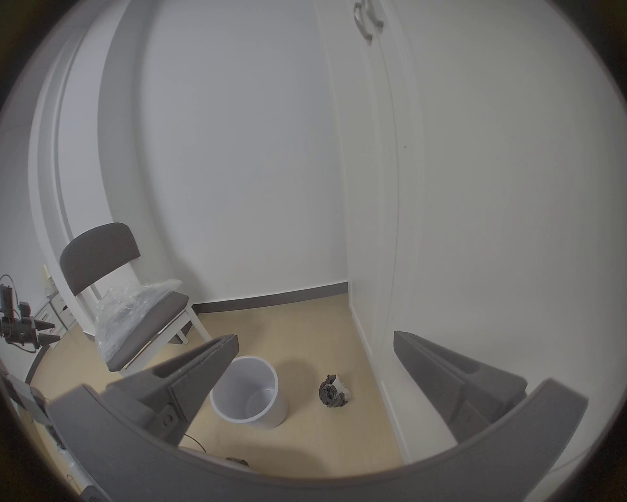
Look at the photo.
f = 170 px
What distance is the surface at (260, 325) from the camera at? 0.928 m.
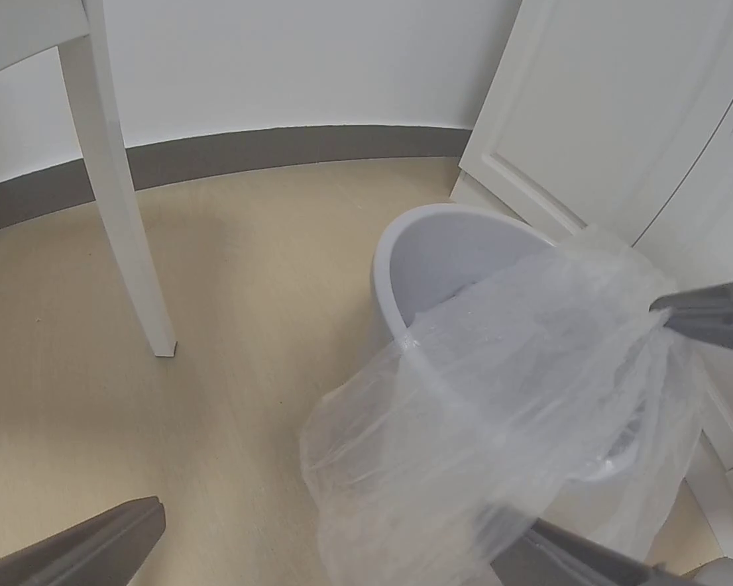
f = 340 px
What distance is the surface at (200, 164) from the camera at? 0.638 m.
